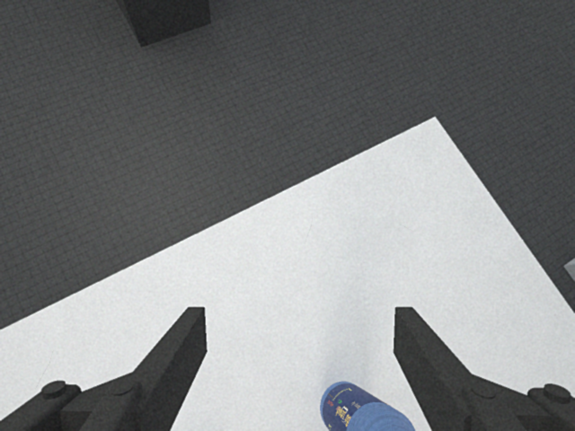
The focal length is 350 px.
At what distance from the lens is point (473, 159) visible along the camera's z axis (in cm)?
137.3

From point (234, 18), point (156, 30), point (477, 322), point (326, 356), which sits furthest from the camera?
point (234, 18)

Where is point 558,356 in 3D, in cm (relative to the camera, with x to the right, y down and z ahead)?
(35.5, 18.4, 46.1)

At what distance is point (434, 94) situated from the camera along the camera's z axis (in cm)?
143.8

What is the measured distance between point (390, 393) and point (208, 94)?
1190mm

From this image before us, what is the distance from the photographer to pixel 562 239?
1321mm

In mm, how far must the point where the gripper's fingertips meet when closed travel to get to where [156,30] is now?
1467

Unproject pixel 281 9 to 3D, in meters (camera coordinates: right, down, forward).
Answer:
(-0.024, -0.859, 1.468)

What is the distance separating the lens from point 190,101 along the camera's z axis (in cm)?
130.1

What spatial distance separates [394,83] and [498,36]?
0.580m

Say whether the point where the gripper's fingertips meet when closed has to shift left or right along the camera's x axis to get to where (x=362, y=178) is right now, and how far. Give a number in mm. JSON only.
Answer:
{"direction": "right", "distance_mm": 102}

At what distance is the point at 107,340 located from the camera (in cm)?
40.5

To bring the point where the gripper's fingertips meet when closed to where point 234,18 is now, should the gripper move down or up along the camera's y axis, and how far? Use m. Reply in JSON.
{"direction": "up", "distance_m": 0.840}

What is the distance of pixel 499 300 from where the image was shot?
473 millimetres

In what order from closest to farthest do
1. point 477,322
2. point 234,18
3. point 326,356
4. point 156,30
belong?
point 326,356 → point 477,322 → point 156,30 → point 234,18

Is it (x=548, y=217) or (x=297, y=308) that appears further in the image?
(x=548, y=217)

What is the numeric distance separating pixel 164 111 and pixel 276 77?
44.2cm

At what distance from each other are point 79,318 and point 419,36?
1.633m

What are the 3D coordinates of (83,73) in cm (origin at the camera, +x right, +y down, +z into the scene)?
(-74.3, -51.8, 128.2)

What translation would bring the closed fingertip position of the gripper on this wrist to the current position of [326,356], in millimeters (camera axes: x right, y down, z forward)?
(43, 130, 302)

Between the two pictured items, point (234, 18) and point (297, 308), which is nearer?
point (297, 308)

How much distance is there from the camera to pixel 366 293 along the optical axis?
0.455 meters

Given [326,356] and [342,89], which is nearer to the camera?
[326,356]

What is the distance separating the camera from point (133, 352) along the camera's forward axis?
40.4cm

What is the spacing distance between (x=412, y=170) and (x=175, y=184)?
895mm

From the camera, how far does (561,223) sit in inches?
52.73

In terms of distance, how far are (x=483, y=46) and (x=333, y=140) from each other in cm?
85.2
